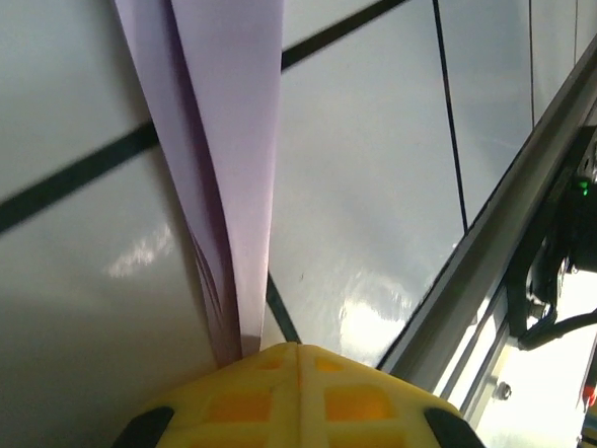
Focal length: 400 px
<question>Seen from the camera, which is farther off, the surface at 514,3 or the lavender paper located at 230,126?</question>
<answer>The surface at 514,3</answer>
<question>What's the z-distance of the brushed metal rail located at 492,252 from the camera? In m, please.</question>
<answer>Around 0.21 meters</answer>
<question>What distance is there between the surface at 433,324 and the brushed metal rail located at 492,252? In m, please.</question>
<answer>Around 0.07 meters</answer>
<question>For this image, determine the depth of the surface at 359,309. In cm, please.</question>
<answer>Around 12 centimeters</answer>
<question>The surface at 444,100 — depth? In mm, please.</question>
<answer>Around 143 millimeters</answer>
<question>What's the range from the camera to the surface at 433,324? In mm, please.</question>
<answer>Around 167 millimeters</answer>
